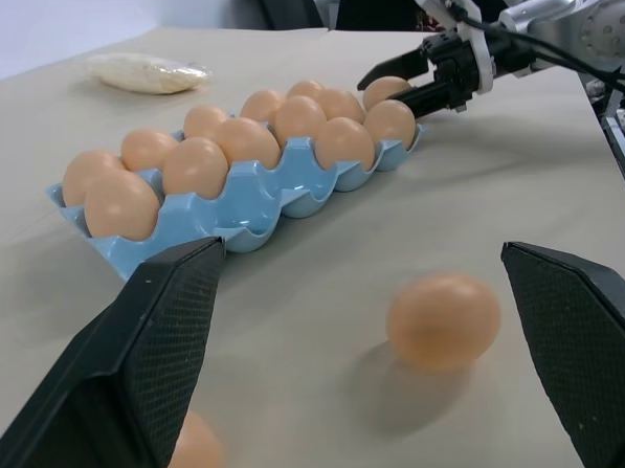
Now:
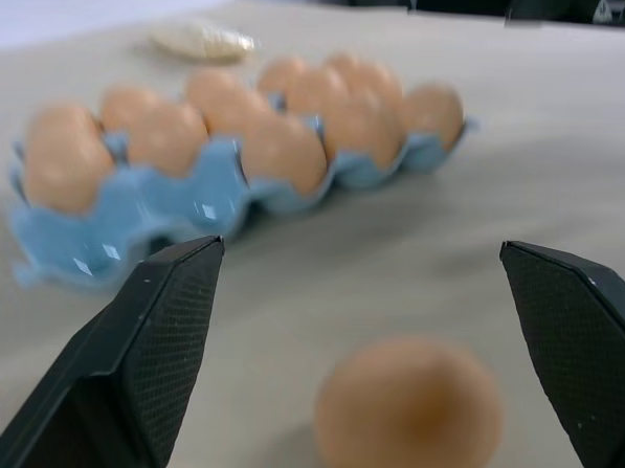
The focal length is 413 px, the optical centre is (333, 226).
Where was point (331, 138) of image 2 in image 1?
[324, 153]
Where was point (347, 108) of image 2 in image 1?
[330, 127]
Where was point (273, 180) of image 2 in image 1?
[294, 191]
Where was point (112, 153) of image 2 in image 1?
[152, 187]
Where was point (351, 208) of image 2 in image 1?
[346, 206]
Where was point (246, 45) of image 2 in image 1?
[199, 75]
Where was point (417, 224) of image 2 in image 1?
[401, 210]
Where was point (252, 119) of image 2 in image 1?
[261, 145]
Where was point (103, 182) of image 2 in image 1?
[156, 212]
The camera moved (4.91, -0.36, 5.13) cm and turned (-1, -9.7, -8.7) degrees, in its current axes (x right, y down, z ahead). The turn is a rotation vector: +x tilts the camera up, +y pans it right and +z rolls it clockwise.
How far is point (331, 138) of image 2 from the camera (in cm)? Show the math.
In image 1: (324, 153)
Lens distortion: small
Corrected for the turn = (324, 153) rotated by (1, 9.7, 8.7) degrees = (406, 149)
Disparity in x = 406 − 331 = 75 px
Pixels from centre = 406 − 333 = 73 px
Depth = (focal length × move right − pixels from centre × move ahead) ÷ disparity = (413 × 4.91 − 73 × 5.13) ÷ 75 = (2027.83 − 374.49) ÷ 75 = 1653.34 ÷ 75 = 22.0 cm
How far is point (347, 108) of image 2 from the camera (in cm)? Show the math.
In image 1: (330, 127)
Lens distortion: small
Corrected for the turn = (330, 127) rotated by (1, 9.7, 8.7) degrees = (416, 124)
Disparity in x = 416 − 347 = 69 px
Pixels from centre = 416 − 333 = 83 px
Depth = (focal length × move right − pixels from centre × move ahead) ÷ disparity = (413 × 4.91 − 83 × 5.13) ÷ 69 = (2027.83 − 425.79) ÷ 69 = 1602.04 ÷ 69 = 23.2 cm
